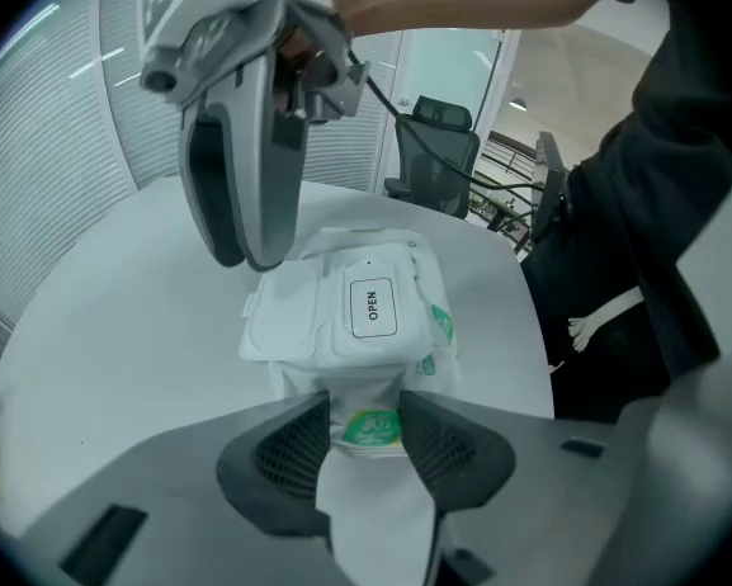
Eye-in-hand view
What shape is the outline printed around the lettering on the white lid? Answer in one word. Rectangle
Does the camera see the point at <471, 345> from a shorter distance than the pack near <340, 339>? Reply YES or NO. NO
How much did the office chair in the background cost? Can't tell from the photo.
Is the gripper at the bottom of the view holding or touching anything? It appears to have the near end of the white wipes pack, with its green label, between its jaws.
